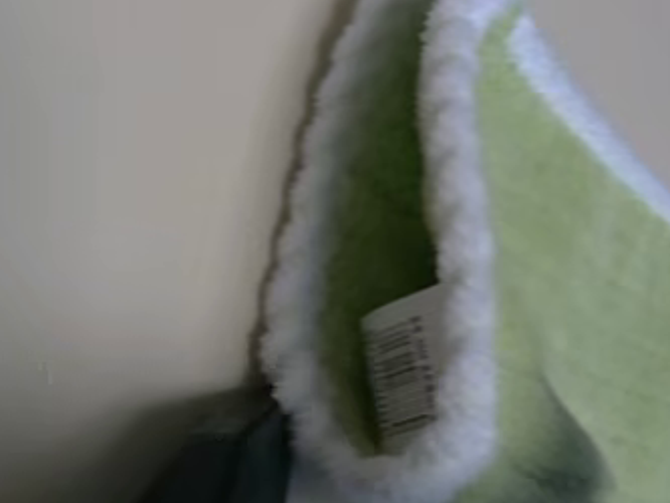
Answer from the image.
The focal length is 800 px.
Taking 30 centimeters as the threshold, is pixel 322,105 beyond it from the camera?
A) No B) Yes
Answer: A)
Estimate the distance that separates pixel 564,69 and pixel 77,117.
A) 10.2 centimeters B) 20.9 centimeters C) 29.9 centimeters D) 14.6 centimeters
Answer: D)
Determine whether pixel 13,397 is positioned at a distance of less than 6 centimeters from the camera.
A) Yes B) No
Answer: B)
What is the depth value of pixel 77,117?
A) 8.1 centimeters B) 11.9 centimeters C) 25.8 centimeters D) 17.5 centimeters
Answer: B)
Hey, which is nearer the camera, pixel 564,69 or pixel 477,282?
A) pixel 564,69 B) pixel 477,282
Answer: B)
Please report the distance between the lens and pixel 318,294.
A) 13.1 centimeters B) 21.8 centimeters C) 36.1 centimeters
Answer: A)
